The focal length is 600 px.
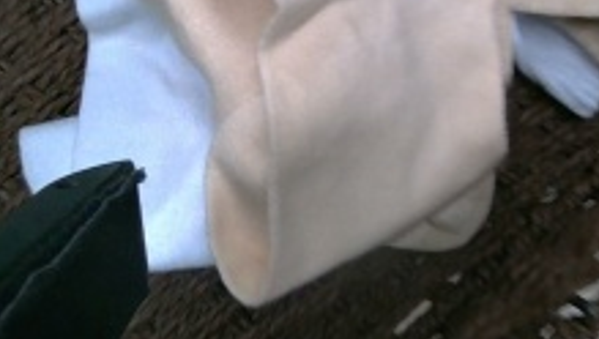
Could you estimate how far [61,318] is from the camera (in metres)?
0.073

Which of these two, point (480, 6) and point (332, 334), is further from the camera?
point (332, 334)

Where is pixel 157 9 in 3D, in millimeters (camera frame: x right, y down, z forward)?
(-38, -43, 161)

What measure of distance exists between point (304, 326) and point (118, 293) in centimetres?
12.1

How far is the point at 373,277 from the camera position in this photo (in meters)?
0.201

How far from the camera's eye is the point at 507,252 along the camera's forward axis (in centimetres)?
20.2

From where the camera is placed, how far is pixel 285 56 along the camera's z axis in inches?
5.95

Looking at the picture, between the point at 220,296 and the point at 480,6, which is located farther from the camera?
the point at 220,296

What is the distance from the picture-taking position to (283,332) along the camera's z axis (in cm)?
20.0

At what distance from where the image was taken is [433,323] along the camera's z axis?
0.203 metres

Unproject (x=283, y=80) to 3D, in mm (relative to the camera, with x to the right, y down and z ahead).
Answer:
(-4, -23, 152)

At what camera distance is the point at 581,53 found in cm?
18.9

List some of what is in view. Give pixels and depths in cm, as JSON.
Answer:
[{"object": "beige sock", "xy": [381, 75], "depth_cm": 16.0}, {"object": "white sock", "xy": [140, 91], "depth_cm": 18.6}]

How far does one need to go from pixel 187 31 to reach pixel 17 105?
73 mm

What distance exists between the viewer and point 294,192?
158 millimetres

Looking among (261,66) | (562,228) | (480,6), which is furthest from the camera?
(562,228)

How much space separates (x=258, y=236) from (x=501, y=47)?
0.092 metres

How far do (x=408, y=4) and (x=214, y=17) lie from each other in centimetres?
5.5
